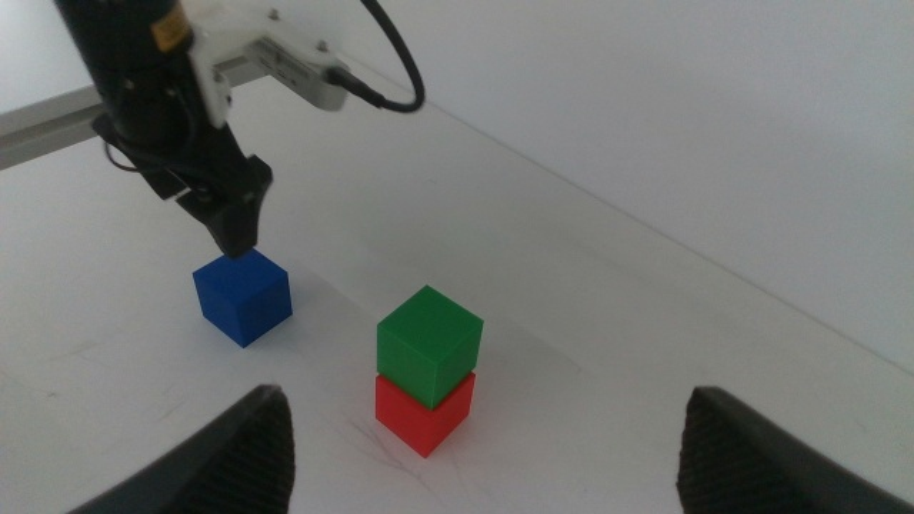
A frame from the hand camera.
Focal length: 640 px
Question: Is the red cube located at <423, 409> found on the right side of the jaws from the camera's view?
Answer: nope

Question: Is the green cube located at <429, 343> found on the right side of the jaws from the camera's view?
Answer: nope

Question: Measured only along the gripper's pointing direction, how far away from the fingertips is the red cube located at <423, 409>?
Answer: 10.8 inches

Question: How much farther forward along the approach axis is the green cube located at <429, 343> than the fingertips?
Answer: 10.3 inches

